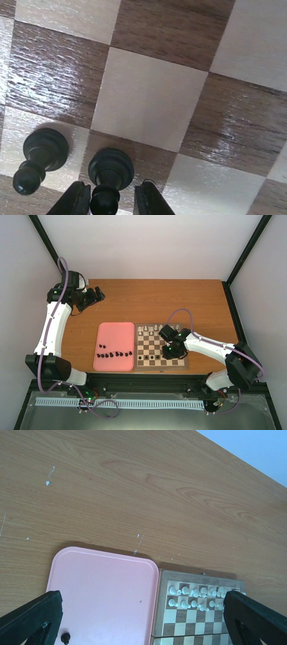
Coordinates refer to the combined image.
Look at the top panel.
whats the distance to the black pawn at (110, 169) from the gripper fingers 1.0 cm
